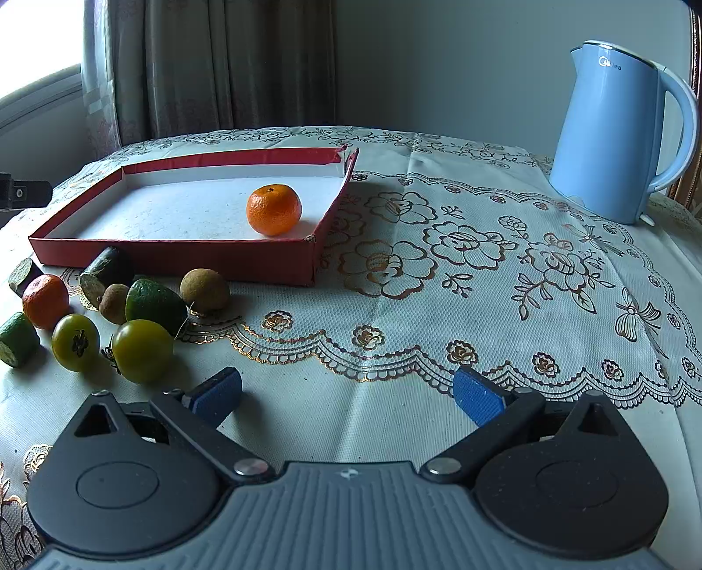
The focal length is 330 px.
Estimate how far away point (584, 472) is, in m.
0.044
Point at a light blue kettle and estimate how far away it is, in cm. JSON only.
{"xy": [605, 163], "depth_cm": 28.7}
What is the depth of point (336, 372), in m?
0.160
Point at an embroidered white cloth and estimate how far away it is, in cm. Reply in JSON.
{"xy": [456, 258], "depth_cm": 23.2}
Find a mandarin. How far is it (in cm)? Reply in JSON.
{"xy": [274, 206], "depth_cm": 23.3}
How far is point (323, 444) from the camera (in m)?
0.130
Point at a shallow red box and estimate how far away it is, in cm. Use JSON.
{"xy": [176, 214], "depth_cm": 29.0}
